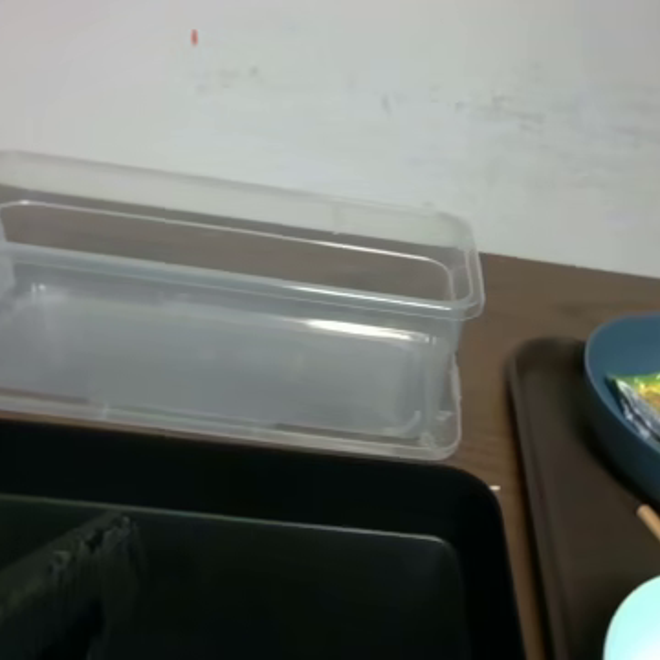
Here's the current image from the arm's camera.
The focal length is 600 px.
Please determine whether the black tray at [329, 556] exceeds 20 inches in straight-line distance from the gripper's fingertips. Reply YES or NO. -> NO
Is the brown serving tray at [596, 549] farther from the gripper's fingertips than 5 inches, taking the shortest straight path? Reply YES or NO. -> YES
